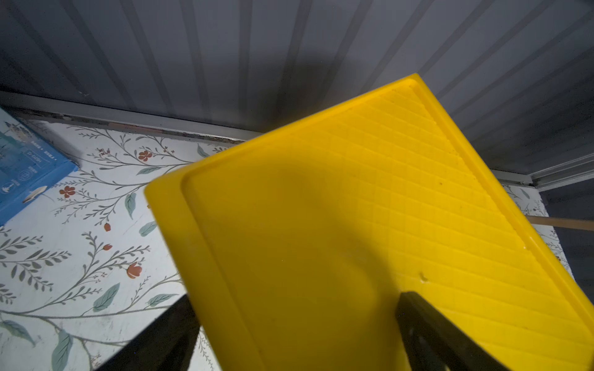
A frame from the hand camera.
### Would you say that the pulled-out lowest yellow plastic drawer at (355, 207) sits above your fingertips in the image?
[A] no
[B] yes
[B] yes

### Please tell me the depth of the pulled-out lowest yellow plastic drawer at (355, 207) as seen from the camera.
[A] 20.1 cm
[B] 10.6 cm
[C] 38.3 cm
[B] 10.6 cm

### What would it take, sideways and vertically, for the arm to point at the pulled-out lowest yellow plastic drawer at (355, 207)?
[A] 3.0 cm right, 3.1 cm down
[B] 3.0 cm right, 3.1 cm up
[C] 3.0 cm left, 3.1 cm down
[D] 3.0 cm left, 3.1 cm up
[B] 3.0 cm right, 3.1 cm up

